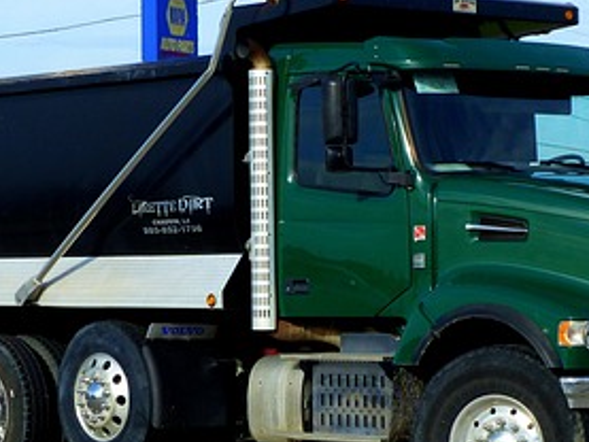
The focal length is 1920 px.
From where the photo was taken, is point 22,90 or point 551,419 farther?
point 22,90

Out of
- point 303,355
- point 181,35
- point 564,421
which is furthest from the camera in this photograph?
point 181,35

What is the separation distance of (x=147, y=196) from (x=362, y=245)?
75.1 inches

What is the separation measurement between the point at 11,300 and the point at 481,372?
4.37 meters

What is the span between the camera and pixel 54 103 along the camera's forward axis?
1348 centimetres

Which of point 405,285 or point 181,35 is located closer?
point 405,285

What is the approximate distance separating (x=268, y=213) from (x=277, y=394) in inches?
44.5

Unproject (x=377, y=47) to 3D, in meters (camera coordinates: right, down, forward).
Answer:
(0.49, -1.03, 11.42)

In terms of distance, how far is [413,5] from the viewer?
12.2 metres

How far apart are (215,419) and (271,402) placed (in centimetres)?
59

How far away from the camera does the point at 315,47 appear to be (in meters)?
12.0

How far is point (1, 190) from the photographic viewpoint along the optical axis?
45.6 ft

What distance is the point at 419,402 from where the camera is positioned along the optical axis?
10.8 meters

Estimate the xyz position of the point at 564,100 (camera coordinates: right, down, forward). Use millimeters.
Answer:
(1660, -738, 11790)

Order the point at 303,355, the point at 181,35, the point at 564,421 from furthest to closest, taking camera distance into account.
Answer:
1. the point at 181,35
2. the point at 303,355
3. the point at 564,421

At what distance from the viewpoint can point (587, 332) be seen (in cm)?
1012

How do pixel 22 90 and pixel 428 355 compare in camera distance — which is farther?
pixel 22 90

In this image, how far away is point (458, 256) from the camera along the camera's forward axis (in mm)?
11004

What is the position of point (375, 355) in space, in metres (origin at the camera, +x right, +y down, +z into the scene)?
(0.48, 0.81, 11.44)

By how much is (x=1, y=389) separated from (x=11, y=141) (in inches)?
70.0

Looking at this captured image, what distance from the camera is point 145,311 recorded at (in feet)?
42.2

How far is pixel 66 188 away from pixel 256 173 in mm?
1870

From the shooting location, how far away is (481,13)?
12623mm
